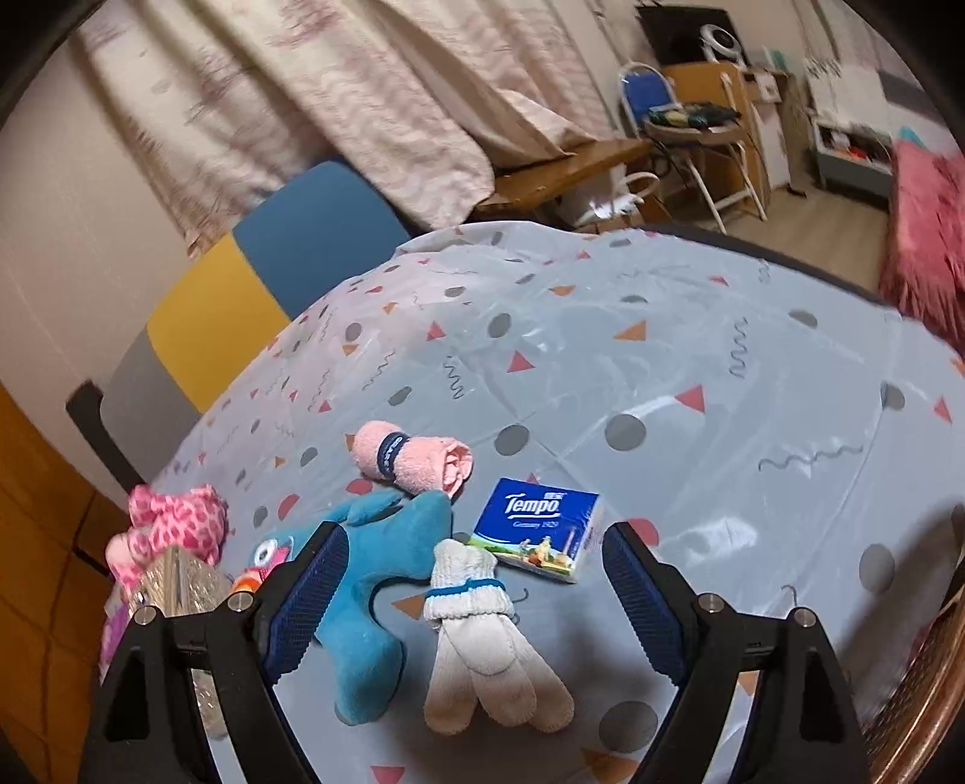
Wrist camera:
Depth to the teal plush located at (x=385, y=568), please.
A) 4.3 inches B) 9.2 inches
B) 9.2 inches
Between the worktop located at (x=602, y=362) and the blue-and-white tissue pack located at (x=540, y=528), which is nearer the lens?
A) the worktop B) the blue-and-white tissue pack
B) the blue-and-white tissue pack
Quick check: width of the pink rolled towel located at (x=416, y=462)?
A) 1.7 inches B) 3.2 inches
A) 1.7 inches
